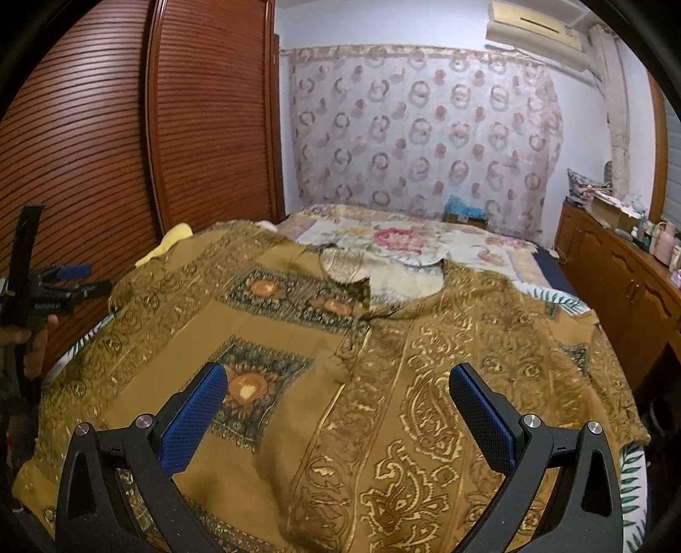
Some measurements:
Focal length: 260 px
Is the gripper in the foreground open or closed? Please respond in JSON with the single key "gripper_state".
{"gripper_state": "open"}
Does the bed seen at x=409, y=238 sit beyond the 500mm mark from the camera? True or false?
true
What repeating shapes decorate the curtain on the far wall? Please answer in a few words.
Rings or circles
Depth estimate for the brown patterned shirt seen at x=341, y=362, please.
242mm
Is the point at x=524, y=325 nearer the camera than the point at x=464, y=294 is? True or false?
true
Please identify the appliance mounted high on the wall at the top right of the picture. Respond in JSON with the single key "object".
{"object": "air conditioner"}
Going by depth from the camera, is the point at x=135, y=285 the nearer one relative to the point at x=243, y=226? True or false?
true
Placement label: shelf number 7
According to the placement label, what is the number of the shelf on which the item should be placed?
The item should be placed on shelf number 7.
